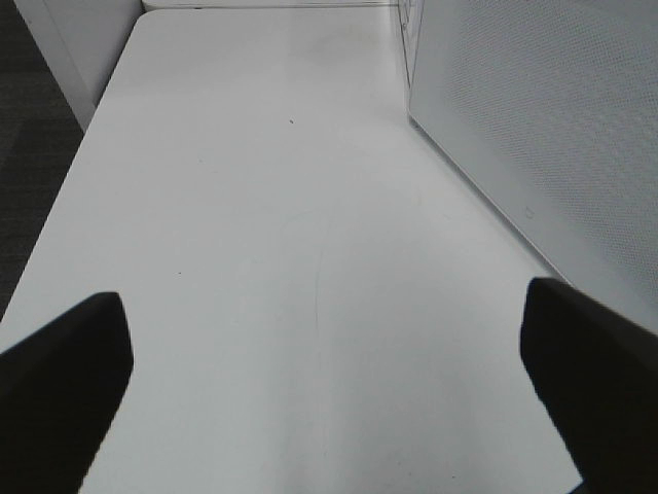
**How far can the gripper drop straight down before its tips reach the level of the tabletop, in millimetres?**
about 242 millimetres

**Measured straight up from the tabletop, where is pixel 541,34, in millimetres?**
about 168 millimetres

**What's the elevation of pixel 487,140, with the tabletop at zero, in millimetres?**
about 64 millimetres

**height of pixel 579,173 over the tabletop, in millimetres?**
about 103 millimetres

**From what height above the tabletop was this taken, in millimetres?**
about 356 millimetres

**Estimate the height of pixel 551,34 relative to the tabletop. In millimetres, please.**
about 172 millimetres

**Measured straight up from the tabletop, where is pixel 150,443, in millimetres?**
about 0 millimetres

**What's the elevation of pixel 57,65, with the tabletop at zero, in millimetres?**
about 46 millimetres

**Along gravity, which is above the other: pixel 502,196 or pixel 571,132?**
pixel 571,132

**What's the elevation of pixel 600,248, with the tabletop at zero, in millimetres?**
about 64 millimetres

